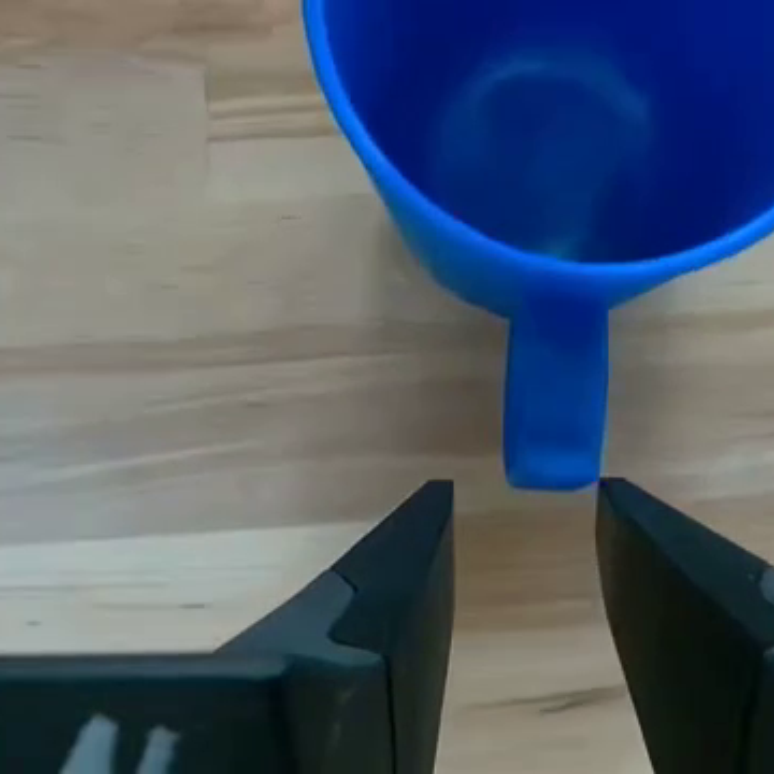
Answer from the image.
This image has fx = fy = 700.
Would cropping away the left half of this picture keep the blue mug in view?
Yes
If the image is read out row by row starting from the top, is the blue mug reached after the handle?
No
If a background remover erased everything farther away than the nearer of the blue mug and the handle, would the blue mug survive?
No
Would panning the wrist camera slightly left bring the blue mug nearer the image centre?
No
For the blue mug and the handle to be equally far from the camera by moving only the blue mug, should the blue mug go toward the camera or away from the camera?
Toward the camera
